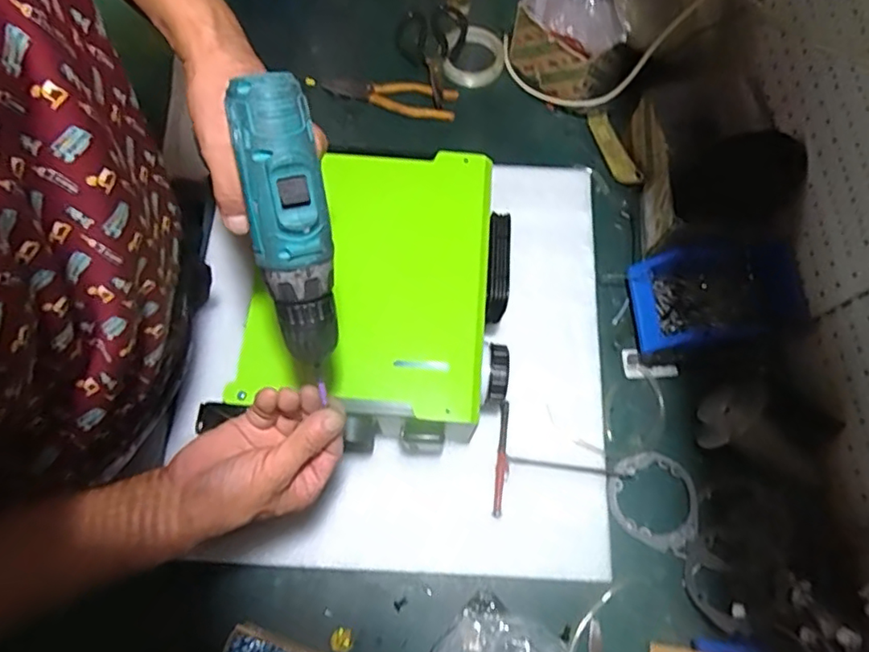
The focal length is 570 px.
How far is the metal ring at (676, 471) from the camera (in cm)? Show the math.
Edges: (652, 450), (652, 549)
True size parallel to the image plane ≈ 11.4 cm
Size in pixels = 549 - 450 = 99 px
Depth = focal length * true size / size in pixels = 570 * 11.4 / 99 = 65.6 cm
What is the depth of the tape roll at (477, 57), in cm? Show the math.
Edges: (473, 25), (473, 89)
True size parallel to the image plane ≈ 9.8 cm
Size in pixels = 89 - 25 = 64 px
Depth = focal length * true size / size in pixels = 570 * 9.8 / 64 = 87.3 cm
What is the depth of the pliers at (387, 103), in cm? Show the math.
Edges: (322, 89), (452, 111)
True size parallel to the image plane ≈ 19.5 cm
Size in pixels = sqrt((452 - 322)^2 + (111 - 89)^2) = 132 px
Depth = focal length * true size / size in pixels = 570 * 19.5 / 132 = 84.2 cm
